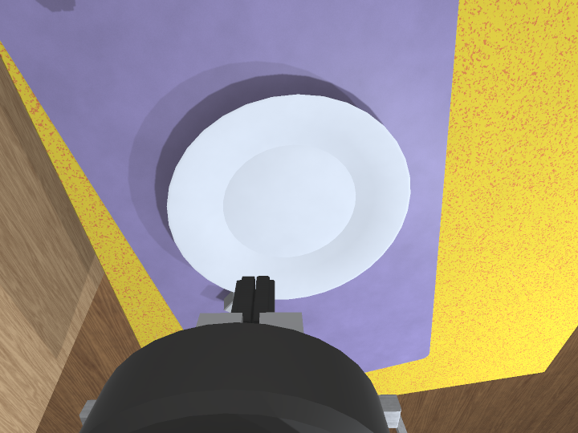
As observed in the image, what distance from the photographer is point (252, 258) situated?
41.9cm

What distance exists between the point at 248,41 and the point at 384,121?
152 mm

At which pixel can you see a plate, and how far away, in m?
(289,195), 0.377 m

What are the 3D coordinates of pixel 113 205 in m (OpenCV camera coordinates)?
(-0.184, -0.011, 0.361)

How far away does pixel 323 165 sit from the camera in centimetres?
36.2

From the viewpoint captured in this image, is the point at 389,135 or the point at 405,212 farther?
the point at 405,212

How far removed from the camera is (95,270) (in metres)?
0.968

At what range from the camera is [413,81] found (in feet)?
1.073

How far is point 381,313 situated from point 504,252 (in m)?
0.194

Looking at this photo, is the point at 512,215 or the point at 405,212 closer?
the point at 405,212

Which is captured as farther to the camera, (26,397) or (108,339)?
(108,339)

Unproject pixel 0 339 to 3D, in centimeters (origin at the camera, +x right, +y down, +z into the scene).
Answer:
(-50.8, 21.7, 60.4)

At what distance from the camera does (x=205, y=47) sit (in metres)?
0.287

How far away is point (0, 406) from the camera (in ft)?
1.931

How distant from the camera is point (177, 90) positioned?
30.4 cm

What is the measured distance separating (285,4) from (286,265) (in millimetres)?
281

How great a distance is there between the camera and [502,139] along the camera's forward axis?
1.242 feet

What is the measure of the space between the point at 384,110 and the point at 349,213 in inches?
4.82
